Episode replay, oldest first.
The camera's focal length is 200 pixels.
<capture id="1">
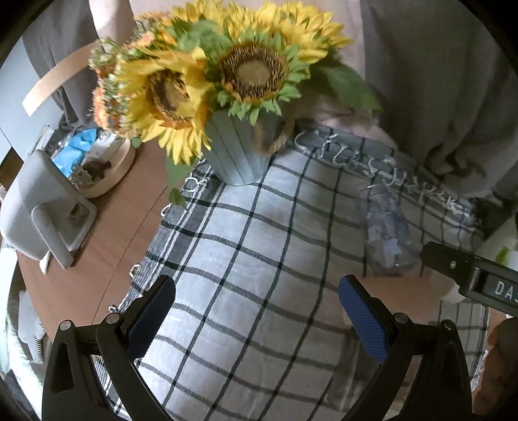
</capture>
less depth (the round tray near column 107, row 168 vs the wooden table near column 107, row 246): wooden table
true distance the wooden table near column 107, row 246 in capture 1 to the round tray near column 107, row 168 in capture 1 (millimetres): 168
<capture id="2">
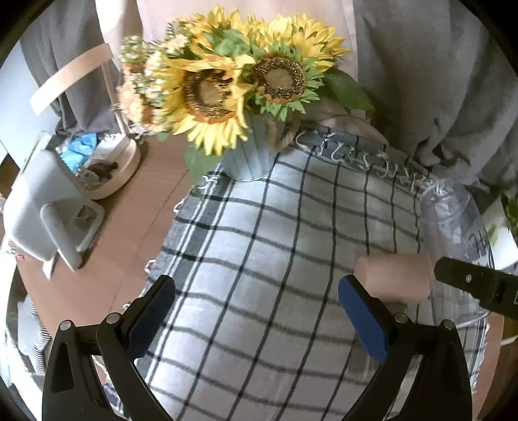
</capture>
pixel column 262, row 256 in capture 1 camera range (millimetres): 257
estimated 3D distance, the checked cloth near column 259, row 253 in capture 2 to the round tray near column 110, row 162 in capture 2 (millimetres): 367
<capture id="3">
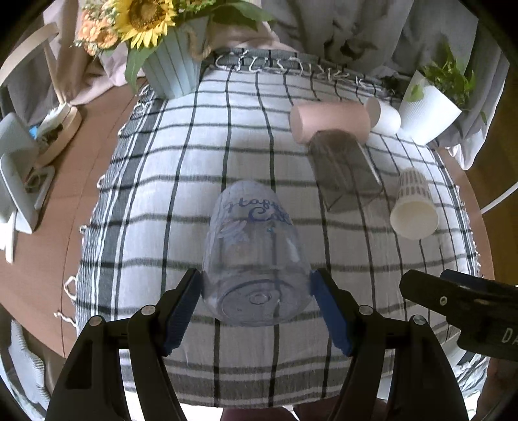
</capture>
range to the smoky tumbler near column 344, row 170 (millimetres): 202
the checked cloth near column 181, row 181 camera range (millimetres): 229
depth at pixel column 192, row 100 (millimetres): 301
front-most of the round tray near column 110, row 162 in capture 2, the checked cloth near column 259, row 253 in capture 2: checked cloth
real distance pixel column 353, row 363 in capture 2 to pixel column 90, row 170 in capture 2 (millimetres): 560
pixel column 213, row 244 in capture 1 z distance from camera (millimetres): 267
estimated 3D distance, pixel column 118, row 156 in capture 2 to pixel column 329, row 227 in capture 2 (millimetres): 452
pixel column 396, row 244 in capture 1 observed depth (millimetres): 254
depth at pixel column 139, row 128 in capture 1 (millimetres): 132
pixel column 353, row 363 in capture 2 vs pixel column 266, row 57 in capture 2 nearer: pixel column 266, row 57 in capture 2
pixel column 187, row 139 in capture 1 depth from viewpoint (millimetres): 133
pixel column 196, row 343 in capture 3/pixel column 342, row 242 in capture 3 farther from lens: pixel column 342, row 242 in capture 3
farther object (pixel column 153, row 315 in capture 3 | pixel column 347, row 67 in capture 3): pixel column 347, row 67 in capture 3
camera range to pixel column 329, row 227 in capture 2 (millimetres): 291
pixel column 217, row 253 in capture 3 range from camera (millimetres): 110
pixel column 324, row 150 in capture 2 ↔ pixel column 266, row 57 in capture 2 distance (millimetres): 276
